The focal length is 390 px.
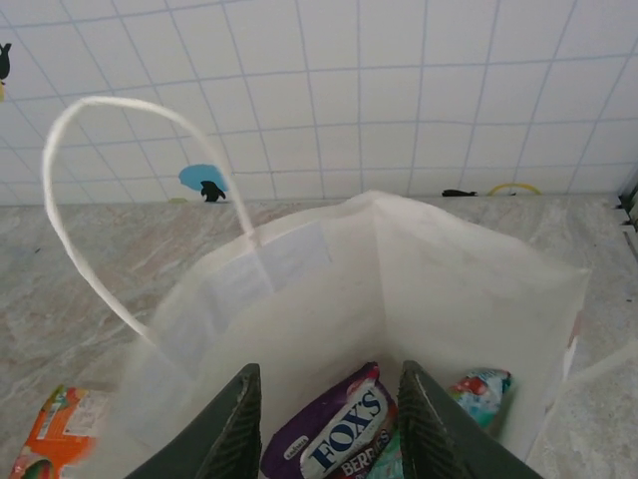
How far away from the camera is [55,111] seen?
1.808 ft

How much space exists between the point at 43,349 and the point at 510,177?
672 millimetres

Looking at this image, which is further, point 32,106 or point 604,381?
point 32,106

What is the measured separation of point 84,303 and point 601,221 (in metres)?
0.70

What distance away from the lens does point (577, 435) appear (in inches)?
14.08

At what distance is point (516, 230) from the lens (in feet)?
1.69

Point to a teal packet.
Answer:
(480, 387)

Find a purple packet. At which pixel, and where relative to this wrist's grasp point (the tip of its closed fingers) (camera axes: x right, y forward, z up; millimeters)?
[334, 424], offset (8, 225, -117)

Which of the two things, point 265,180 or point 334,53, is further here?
point 265,180

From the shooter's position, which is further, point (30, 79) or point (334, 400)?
point (30, 79)

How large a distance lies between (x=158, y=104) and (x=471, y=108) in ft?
1.34

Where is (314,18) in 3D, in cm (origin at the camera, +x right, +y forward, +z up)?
(-0.9, 42.1, 24.1)

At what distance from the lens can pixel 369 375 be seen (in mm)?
348

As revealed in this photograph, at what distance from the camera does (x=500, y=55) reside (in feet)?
1.41

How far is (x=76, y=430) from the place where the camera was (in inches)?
15.47

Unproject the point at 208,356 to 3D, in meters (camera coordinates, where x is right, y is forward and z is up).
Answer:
(-0.062, 0.213, -0.064)

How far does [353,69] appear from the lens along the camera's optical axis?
1.514 feet

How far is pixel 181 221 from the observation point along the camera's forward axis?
61.3cm

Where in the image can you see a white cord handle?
(47, 167)

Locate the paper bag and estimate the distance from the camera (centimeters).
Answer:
[300,270], 24.0 centimeters

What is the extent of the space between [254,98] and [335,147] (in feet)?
0.42
